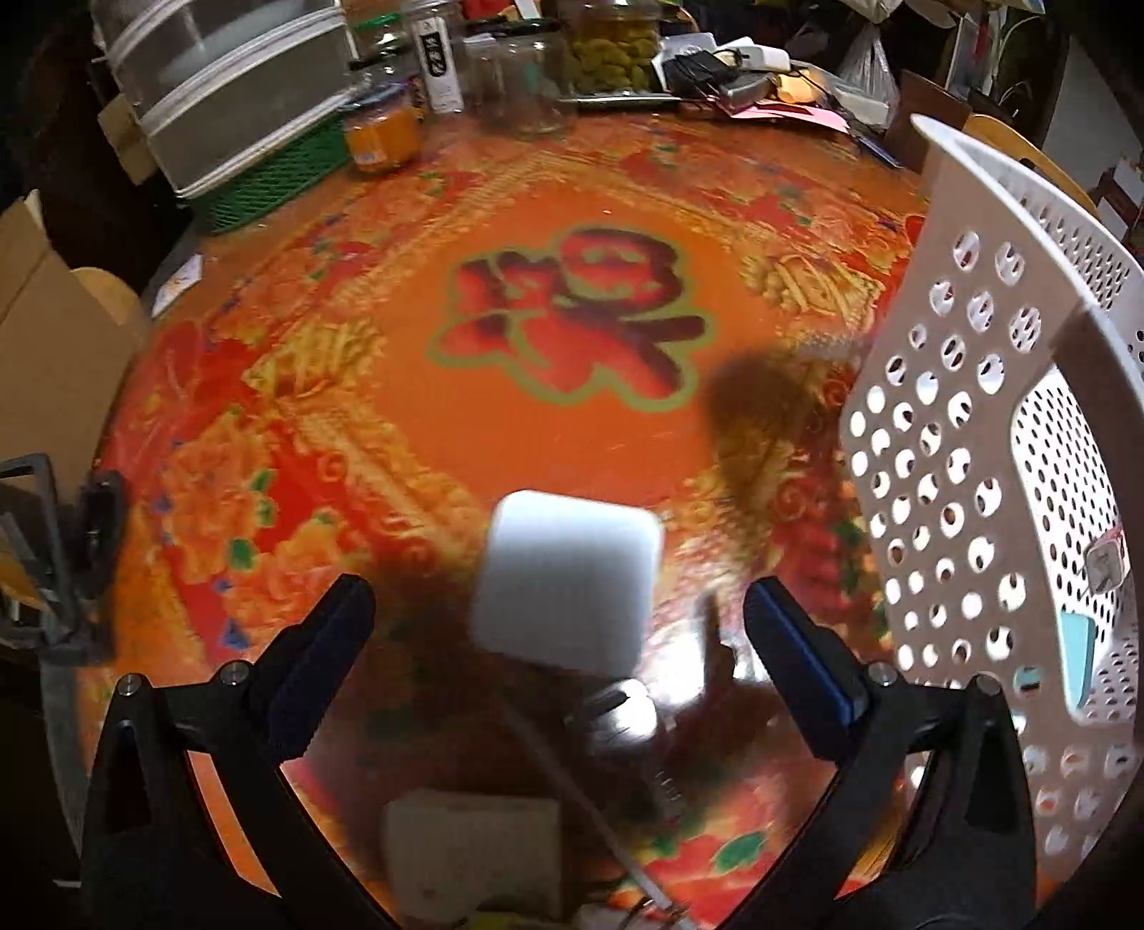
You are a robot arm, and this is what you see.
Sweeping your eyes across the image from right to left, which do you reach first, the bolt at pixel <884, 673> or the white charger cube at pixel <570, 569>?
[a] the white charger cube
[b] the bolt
b

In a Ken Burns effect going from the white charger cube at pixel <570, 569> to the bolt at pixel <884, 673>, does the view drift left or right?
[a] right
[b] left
a

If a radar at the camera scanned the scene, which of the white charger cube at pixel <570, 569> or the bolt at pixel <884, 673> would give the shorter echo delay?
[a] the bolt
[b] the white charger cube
a

